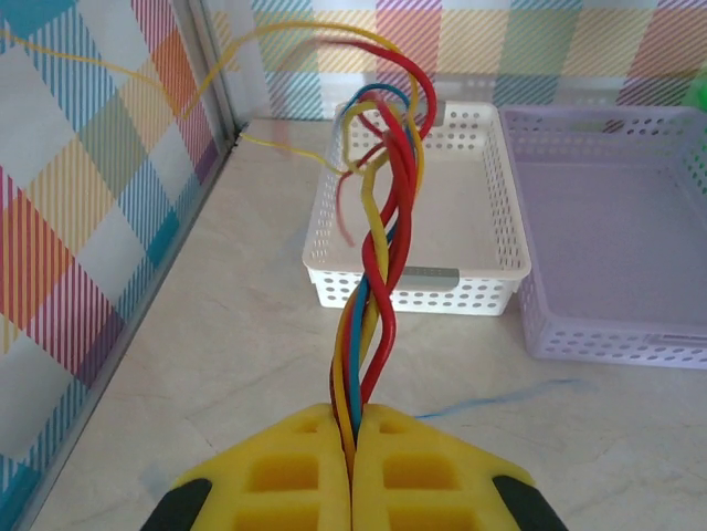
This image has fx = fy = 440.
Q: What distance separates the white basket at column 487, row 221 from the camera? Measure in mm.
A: 533
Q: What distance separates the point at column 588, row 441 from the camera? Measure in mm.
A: 365
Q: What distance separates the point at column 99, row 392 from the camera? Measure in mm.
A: 457
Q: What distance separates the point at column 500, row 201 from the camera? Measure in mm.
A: 490
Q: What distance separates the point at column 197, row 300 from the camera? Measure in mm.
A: 486
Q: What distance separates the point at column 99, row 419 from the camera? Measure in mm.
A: 402
